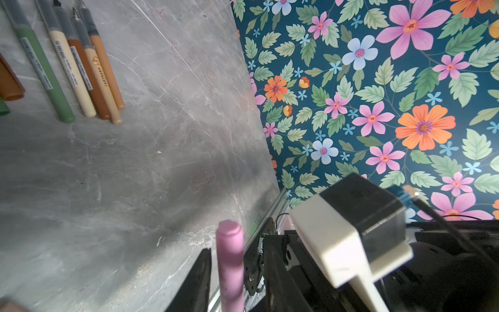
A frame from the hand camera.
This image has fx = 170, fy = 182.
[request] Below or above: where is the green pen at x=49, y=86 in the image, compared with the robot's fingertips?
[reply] Above.
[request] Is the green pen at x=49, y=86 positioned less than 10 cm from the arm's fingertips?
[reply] No.
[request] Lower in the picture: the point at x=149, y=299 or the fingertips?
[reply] The point at x=149, y=299.
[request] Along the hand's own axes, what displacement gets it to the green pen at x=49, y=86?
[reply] Left: 17.5 cm, then up: 7.1 cm, then forward: 11.5 cm.
